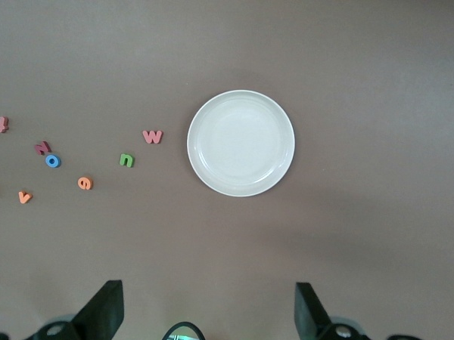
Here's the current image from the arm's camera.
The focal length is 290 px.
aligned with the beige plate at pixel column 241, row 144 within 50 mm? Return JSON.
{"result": false}
